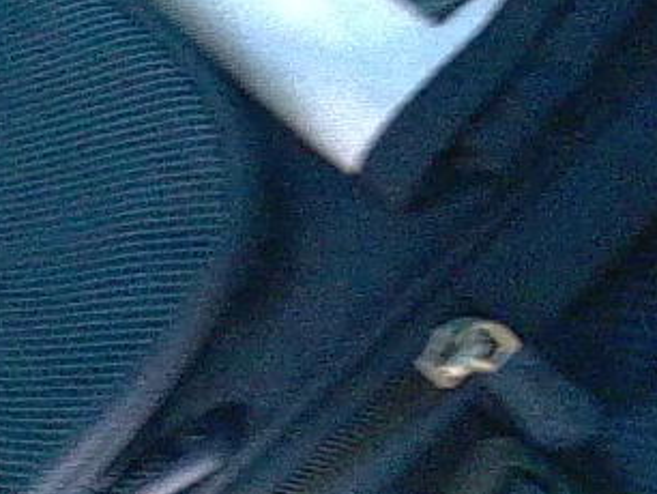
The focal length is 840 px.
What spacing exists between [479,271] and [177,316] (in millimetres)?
54

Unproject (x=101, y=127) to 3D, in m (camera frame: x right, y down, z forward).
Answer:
(-0.043, -0.023, 0.158)

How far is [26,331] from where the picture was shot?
0.504 feet

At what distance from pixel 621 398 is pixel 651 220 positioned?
32 mm

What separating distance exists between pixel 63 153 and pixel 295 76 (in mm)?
48

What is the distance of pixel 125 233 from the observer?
0.489 feet

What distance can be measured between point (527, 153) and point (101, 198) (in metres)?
0.08

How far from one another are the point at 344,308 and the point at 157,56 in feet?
0.19

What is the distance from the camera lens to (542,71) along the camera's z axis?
146 millimetres

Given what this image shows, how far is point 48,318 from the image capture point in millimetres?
152

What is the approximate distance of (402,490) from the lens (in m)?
0.16

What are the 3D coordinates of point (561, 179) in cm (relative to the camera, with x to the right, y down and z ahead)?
(4.0, -1.2, 15.1)

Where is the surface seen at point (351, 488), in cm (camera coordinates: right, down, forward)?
(0.4, 4.5, 15.5)

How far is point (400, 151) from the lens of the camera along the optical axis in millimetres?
147

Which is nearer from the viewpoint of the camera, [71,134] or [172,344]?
[172,344]

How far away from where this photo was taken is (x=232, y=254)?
14.0 cm

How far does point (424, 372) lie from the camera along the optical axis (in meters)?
0.15

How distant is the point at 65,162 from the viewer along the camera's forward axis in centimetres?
16.0
